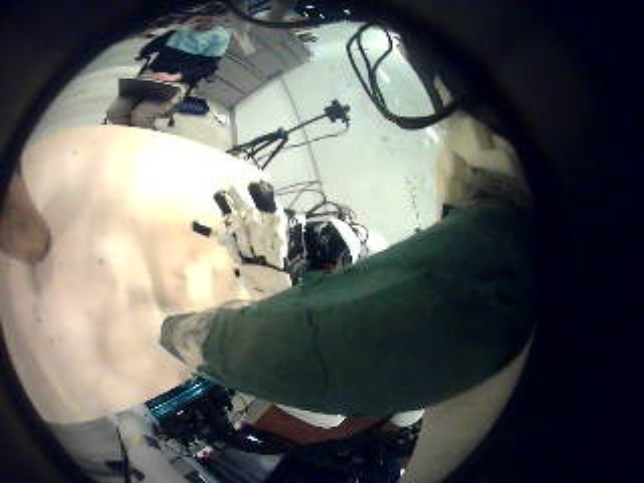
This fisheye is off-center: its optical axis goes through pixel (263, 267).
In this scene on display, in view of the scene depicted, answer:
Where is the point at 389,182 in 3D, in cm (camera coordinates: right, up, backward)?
(83.3, 58.1, -74.0)

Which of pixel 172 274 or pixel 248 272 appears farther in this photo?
pixel 172 274

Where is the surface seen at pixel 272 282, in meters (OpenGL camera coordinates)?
(0.009, -0.020, -0.197)

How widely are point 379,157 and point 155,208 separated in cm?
130.4

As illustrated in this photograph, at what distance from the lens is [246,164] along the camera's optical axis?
2.090 feet

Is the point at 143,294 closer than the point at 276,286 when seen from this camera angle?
No

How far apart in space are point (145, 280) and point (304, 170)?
1.325 metres

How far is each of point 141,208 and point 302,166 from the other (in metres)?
1.249

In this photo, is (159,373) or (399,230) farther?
(399,230)

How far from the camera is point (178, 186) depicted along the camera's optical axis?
37.8 cm

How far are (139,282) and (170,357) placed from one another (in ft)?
0.683

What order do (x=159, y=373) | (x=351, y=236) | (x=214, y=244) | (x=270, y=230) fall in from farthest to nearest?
(x=214, y=244), (x=159, y=373), (x=351, y=236), (x=270, y=230)

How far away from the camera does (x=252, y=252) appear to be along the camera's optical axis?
0.190 m

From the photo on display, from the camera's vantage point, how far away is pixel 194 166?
42.0 centimetres

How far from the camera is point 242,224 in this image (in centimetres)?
17.7

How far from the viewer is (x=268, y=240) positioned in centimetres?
16.9

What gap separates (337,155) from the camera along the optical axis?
0.916 metres

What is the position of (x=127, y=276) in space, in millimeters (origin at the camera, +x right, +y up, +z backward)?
(-317, -21, -268)

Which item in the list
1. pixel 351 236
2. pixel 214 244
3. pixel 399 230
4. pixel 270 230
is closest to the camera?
pixel 270 230

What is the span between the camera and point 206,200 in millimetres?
460

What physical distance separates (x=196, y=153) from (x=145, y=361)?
0.657 m

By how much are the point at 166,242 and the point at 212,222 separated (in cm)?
17.4

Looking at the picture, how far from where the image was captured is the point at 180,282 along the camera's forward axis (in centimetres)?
37.4
